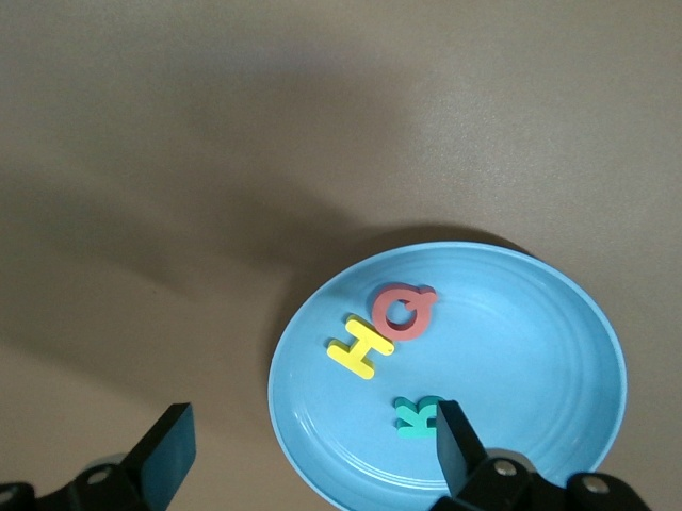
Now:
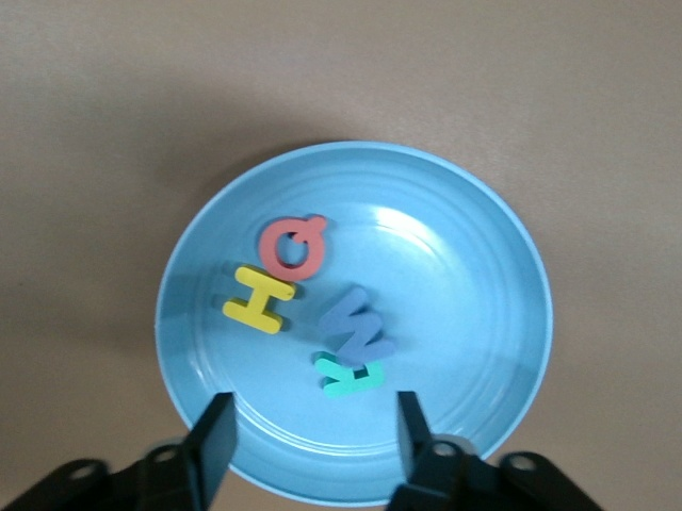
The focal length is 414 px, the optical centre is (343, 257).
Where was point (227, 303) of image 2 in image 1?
[332, 346]
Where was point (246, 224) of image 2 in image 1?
[366, 286]
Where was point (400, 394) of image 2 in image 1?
on the gripper
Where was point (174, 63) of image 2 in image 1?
[329, 137]
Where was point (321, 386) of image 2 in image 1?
[397, 427]
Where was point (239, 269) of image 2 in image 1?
[350, 321]
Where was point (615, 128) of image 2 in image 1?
out of view
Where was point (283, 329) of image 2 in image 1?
[376, 377]
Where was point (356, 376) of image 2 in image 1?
[429, 424]
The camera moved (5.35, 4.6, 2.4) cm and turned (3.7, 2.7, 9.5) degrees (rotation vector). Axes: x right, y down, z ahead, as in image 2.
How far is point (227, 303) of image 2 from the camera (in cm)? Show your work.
In image 1: (332, 346)
Lens distortion: small
Without the rotation = (332, 346) rotated by (-3.7, -2.7, -9.5) degrees = (330, 377)
Parallax in x = 330 - 227 = 103 px
Pixels from centre = 330 - 343 = -13 px
Depth = (focal length × move right - pixels from centre × move ahead) / parallax = (414 × 5.35 - (-13) × 2.4) / 103 = (2214.9 - (-31.2)) / 103 = 2246.1 / 103 = 21.8 cm
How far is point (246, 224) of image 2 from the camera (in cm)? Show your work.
In image 1: (366, 286)
Lens distortion: small
Without the rotation = (366, 286) rotated by (-3.7, -2.7, -9.5) degrees = (353, 310)
Parallax in x = 353 - 246 = 107 px
Pixels from centre = 353 - 343 = 10 px
Depth = (focal length × move right - pixels from centre × move ahead) / parallax = (414 × 5.35 - 10 × 2.4) / 107 = (2214.9 - 24) / 107 = 2190.9 / 107 = 20.5 cm
